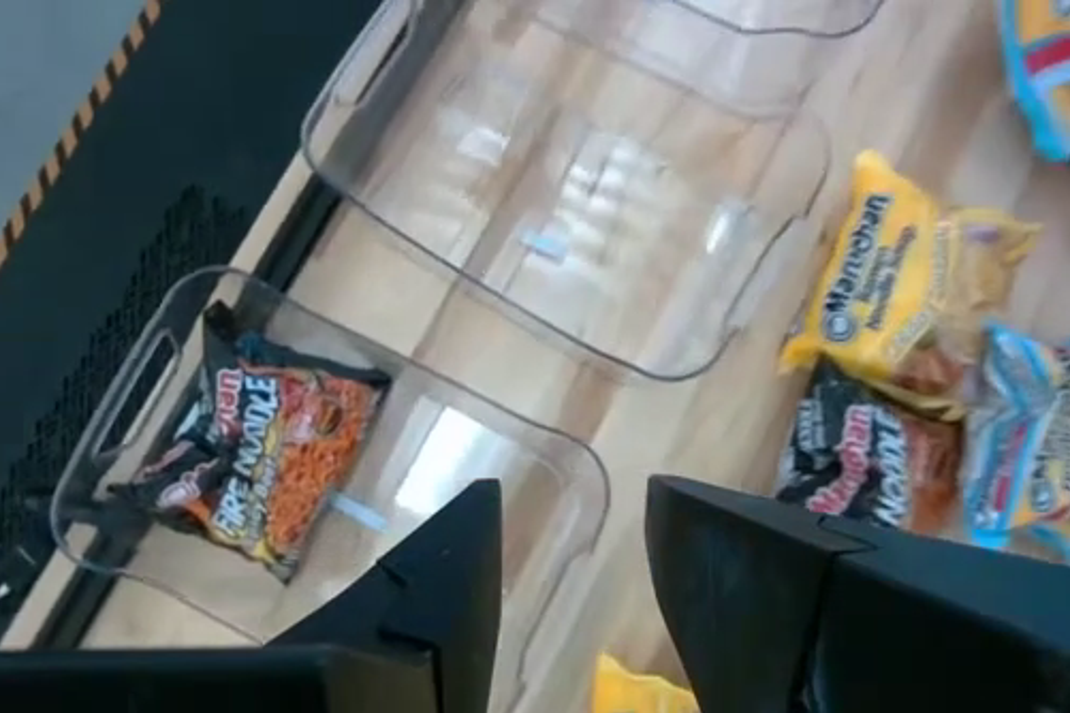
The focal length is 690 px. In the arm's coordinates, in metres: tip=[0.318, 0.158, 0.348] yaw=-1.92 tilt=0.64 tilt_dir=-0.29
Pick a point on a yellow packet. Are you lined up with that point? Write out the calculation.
Yellow packet: pixel (917, 280)
Spot straight below the gripper: (550, 574)
Offset right in the picture ≈ 0.231 m
Offset up in the picture ≈ 0.173 m
Picture right, in the arm's axes = (cos(yaw), sin(yaw)) = (cos(-1.92), sin(-1.92)) = (-0.342, -0.940)
Picture up, in the arm's axes = (-sin(yaw), cos(yaw)) = (0.940, -0.342)
Move = offset right * picture right + offset up * picture up = 0.231 * (-0.342, -0.940) + 0.173 * (0.940, -0.342) = (0.084, -0.276) m
Target = tip + move = (0.318, 0.158) + (0.084, -0.276) = (0.402, -0.118) m
Distance to move = sqrt(0.084^2 + (-0.276)^2) = 0.288 m
Lined up (within 0.02 m)? 0.288 >= 0.02, so no
